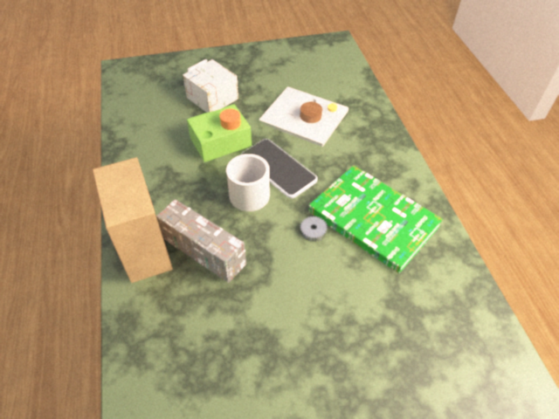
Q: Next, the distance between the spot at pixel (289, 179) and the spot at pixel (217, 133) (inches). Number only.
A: 7
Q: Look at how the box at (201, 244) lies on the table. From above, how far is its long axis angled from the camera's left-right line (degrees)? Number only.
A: 36
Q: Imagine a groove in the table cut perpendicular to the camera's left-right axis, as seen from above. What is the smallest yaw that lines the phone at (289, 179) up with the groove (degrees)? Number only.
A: 43
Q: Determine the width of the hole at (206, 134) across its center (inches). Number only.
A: 1
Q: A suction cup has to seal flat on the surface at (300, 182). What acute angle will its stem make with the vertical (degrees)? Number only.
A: 0
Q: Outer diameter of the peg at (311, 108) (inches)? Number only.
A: 2
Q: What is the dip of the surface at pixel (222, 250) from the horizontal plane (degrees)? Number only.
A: 0
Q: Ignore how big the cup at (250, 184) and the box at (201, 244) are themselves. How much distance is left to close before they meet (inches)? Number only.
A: 3
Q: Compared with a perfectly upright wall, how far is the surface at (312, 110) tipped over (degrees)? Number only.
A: 90
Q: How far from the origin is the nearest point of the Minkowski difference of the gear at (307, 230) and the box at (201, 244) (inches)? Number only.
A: 4
